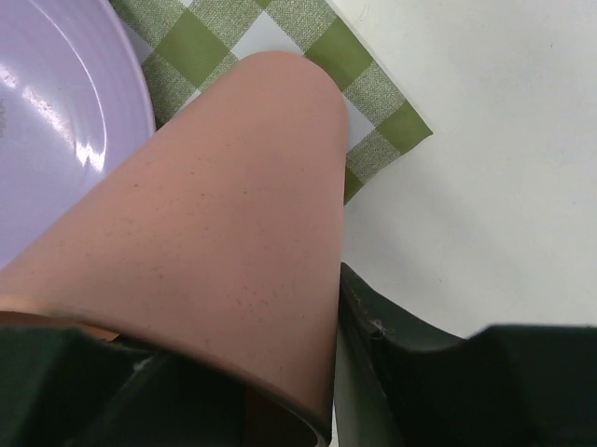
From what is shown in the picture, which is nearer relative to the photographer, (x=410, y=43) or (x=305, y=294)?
(x=305, y=294)

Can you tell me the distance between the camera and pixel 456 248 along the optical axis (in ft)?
0.726

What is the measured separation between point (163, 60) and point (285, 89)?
77mm

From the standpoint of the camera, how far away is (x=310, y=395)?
0.230 feet

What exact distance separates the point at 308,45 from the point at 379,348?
5.82 inches

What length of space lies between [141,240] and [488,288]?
230 millimetres

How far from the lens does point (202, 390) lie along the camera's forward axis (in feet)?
0.212

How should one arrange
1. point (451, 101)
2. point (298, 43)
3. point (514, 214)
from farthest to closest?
point (514, 214) → point (451, 101) → point (298, 43)

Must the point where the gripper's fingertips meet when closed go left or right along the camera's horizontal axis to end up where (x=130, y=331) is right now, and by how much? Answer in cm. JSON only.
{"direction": "left", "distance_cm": 2.3}

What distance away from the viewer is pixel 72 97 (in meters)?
0.166

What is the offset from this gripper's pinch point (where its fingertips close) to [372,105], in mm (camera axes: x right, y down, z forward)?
(40, -75, 29)

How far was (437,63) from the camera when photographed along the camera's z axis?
0.182 meters

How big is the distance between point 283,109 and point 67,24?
113 mm

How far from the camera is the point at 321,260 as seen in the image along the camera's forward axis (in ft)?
0.296

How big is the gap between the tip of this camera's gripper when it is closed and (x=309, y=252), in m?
0.064

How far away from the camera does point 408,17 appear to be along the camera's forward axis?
174 mm

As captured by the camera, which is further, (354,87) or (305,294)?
(354,87)

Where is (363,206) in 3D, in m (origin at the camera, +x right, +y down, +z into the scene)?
(0.038, -0.008, 0.206)

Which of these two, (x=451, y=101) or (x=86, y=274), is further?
(x=451, y=101)

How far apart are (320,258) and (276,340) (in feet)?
0.091

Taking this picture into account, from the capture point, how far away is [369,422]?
70 millimetres

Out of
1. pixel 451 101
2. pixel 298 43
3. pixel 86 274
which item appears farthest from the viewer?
pixel 451 101

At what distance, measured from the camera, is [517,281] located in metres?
0.234

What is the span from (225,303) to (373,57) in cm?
15.7

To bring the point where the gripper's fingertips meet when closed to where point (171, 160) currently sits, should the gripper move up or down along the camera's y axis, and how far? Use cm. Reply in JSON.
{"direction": "up", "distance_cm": 3.3}

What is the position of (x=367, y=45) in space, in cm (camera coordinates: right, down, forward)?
(3.4, -8.5, 17.6)

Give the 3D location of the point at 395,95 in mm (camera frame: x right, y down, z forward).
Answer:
(48, -61, 176)
